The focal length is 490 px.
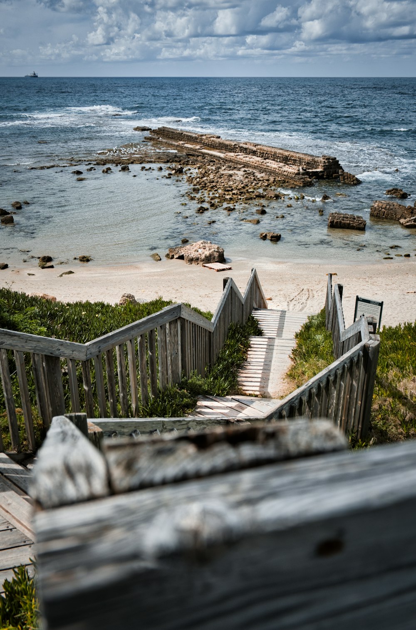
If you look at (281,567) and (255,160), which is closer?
(281,567)

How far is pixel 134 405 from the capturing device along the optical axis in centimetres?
506

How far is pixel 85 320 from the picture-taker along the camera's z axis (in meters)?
9.17

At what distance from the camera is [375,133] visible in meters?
62.4

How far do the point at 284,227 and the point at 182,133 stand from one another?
114ft

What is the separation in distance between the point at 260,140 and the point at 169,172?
21039mm

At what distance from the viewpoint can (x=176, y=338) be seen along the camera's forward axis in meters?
5.71

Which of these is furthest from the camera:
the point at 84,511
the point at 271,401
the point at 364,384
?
the point at 271,401

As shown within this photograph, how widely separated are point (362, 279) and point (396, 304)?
3048mm

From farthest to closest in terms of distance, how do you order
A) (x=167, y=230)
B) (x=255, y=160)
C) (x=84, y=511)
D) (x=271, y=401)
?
(x=255, y=160) → (x=167, y=230) → (x=271, y=401) → (x=84, y=511)

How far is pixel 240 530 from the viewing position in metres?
0.66

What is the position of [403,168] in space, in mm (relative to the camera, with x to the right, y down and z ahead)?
(16442, -12336, 40781)

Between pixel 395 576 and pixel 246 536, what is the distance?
268 millimetres

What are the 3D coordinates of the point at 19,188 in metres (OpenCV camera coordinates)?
(-12.73, -8.53, 32.75)

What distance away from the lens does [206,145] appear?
4991cm

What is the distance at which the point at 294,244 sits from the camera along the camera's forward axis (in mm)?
23203

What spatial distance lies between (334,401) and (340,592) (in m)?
4.10

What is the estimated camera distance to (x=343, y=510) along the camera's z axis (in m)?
0.70

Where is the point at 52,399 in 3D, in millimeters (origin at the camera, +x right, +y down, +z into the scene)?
(-1397, 753, 4352)

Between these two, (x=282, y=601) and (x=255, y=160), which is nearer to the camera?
(x=282, y=601)

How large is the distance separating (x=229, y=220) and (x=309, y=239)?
15.9 ft

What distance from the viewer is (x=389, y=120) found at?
7381 cm
